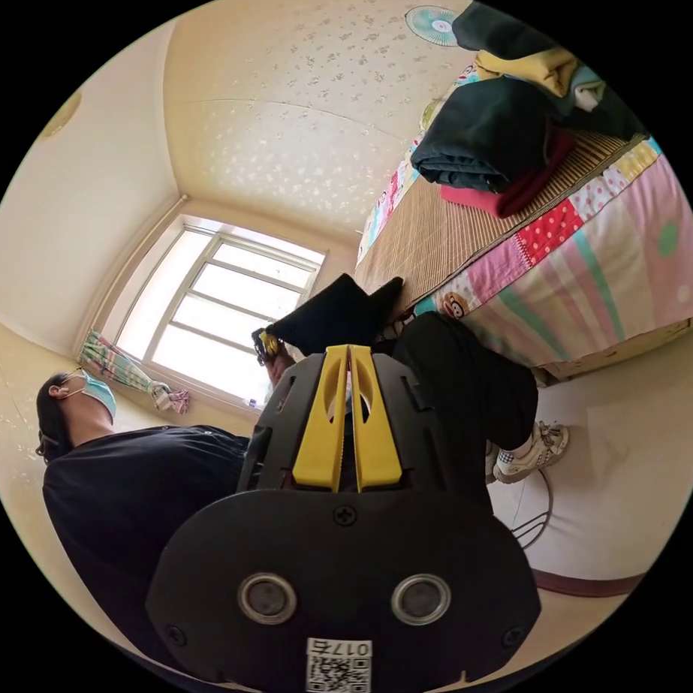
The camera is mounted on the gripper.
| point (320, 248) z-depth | 2.08 m |
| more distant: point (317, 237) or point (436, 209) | point (317, 237) |
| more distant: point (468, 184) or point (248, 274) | point (248, 274) |
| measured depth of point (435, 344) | 0.33 m |
